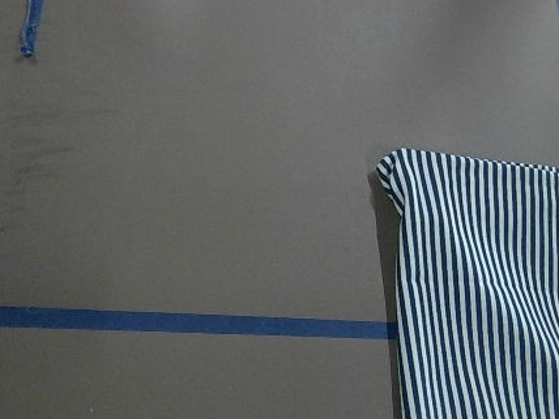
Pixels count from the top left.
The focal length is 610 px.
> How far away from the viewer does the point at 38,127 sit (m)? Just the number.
0.343
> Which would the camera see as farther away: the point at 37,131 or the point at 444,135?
point at 444,135
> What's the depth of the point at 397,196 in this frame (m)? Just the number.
0.374
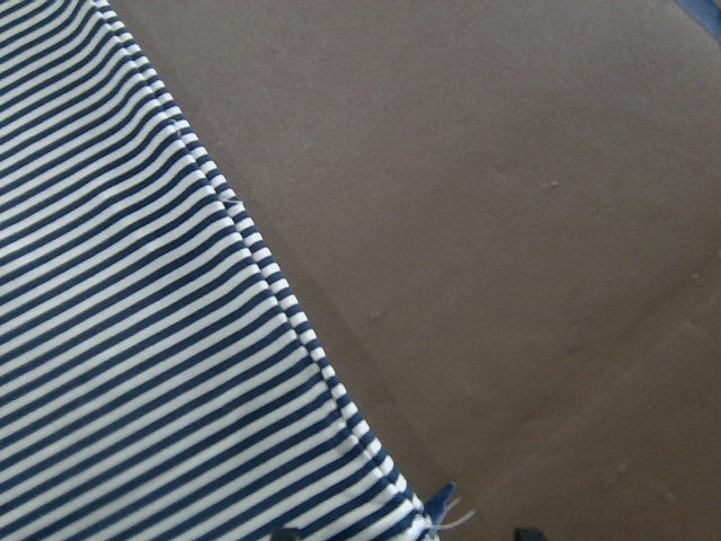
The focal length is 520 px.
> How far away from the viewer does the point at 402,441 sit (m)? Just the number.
0.162
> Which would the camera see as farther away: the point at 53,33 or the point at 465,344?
point at 53,33
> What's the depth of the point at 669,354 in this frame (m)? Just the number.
0.163
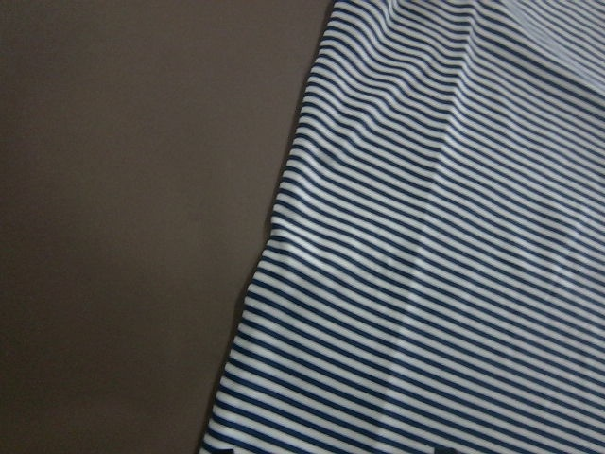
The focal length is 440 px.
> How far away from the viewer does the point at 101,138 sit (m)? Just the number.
0.215
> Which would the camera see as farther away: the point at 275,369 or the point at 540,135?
point at 540,135
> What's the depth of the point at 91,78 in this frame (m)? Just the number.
0.218
